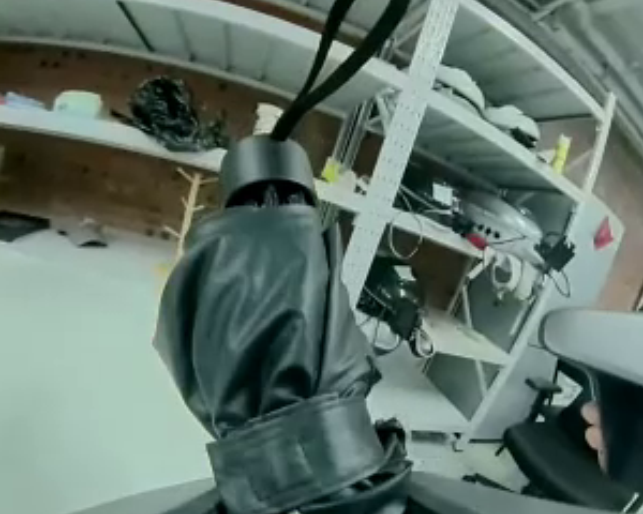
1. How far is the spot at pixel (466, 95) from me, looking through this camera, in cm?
Looks like 110.8 cm.
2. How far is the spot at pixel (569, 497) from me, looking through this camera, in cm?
Looks like 69.8 cm.
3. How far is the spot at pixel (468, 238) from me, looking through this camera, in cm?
Looks like 115.2 cm.
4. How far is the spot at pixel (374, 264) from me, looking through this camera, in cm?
Looks like 132.8 cm.
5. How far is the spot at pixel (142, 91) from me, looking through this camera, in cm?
Looks like 83.7 cm.
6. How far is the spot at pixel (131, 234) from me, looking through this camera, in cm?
Looks like 132.8 cm.
